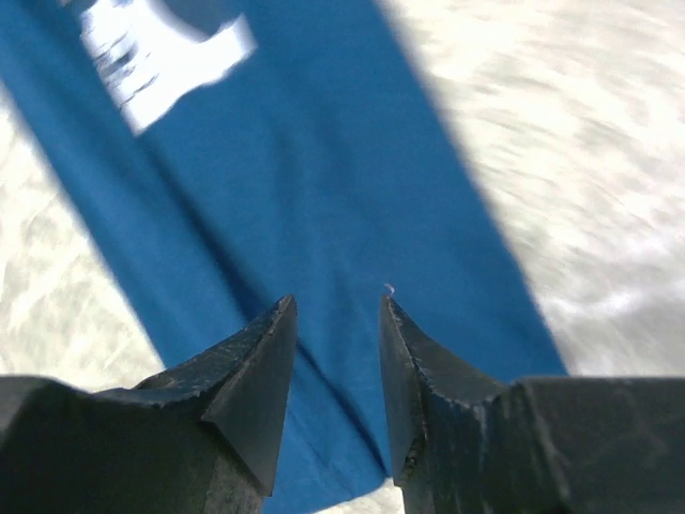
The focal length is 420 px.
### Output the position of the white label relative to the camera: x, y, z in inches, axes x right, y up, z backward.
-4.8, 4.7, -10.0

